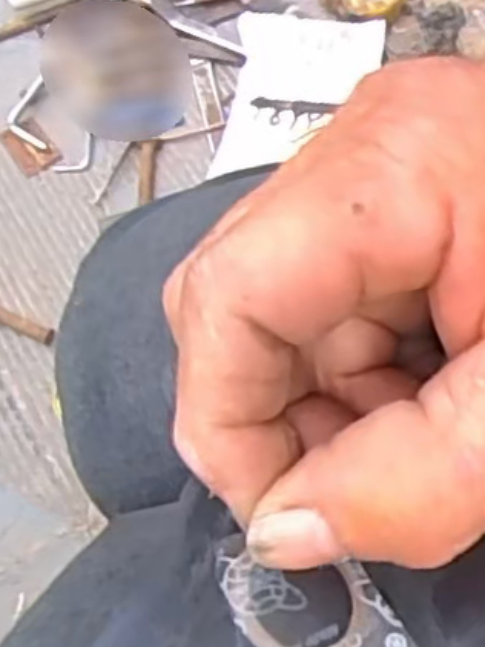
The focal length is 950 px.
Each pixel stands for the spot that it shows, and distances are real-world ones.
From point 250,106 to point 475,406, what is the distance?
0.619 meters

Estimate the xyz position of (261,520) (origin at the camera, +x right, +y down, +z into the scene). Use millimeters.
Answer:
(3, 31, 152)

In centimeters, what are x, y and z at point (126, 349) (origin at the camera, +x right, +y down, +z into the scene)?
(-2.6, 0.6, 21.8)

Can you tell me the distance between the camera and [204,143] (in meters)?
0.759

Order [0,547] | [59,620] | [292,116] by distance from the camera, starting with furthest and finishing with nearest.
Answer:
1. [292,116]
2. [0,547]
3. [59,620]

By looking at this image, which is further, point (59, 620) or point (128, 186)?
point (128, 186)

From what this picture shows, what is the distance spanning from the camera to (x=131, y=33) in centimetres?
79.6

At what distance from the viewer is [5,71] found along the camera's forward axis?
2.607 feet

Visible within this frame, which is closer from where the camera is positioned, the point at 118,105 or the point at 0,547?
the point at 0,547

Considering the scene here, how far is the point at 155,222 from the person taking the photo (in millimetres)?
237

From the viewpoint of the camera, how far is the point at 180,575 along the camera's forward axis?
0.159 metres

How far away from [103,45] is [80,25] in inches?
1.15

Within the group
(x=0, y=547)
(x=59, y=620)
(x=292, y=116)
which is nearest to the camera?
(x=59, y=620)

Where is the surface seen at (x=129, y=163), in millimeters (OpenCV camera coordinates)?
(-89, -127, 758)

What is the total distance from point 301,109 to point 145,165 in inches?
5.16

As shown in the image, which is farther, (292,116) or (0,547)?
(292,116)

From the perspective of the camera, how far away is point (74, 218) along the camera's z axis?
739mm

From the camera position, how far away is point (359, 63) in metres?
0.743

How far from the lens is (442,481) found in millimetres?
141

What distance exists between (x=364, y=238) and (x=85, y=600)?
0.282 feet

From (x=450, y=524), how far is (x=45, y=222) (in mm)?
634

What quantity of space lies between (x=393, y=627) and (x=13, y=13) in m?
0.743

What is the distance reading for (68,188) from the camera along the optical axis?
75.1 cm
